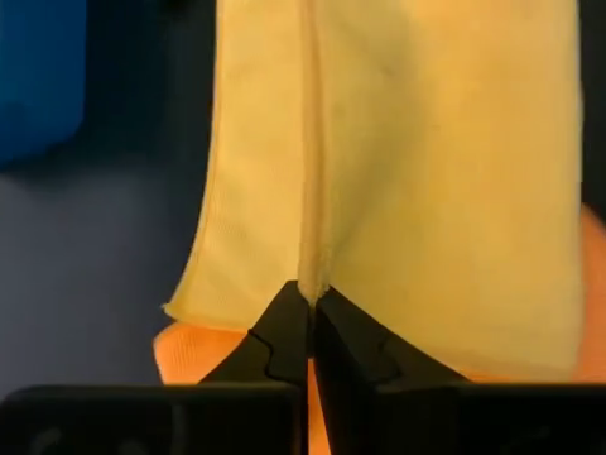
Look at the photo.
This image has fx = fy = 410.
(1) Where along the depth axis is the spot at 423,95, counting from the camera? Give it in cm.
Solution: About 16.8 cm
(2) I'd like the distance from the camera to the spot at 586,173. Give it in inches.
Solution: About 6.3 in
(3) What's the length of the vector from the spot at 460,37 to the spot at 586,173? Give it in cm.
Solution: About 7.1 cm
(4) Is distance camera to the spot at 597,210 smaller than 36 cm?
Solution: Yep
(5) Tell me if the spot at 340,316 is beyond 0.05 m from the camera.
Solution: Yep
